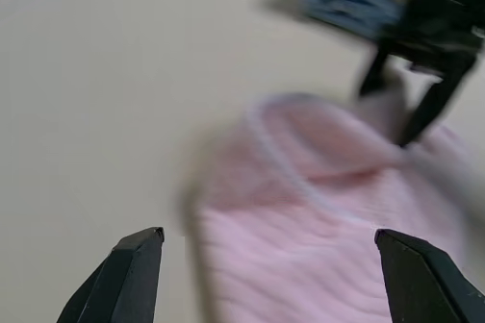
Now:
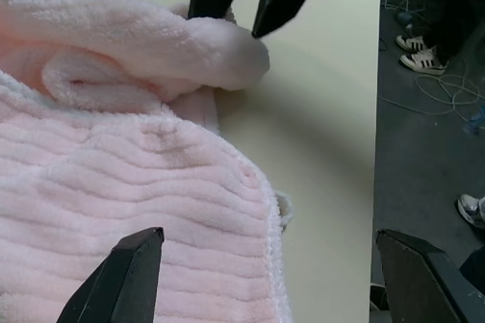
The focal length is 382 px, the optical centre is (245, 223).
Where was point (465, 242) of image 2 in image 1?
out of view
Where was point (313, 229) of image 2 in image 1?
hidden
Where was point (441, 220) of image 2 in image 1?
out of view
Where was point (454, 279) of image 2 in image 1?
on the gripper
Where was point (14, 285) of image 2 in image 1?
[214, 258]
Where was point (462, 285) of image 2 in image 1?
on the gripper
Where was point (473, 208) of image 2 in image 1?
out of view
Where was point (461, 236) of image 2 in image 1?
out of view
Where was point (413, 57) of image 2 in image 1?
out of view
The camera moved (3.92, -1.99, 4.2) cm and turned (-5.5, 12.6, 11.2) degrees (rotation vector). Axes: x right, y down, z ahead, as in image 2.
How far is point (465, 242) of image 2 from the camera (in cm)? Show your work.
In image 1: out of view, so can't triangulate
Estimated depth: about 134.9 cm
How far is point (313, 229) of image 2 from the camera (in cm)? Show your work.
In image 1: hidden, so can't triangulate
Estimated depth: about 24.0 cm
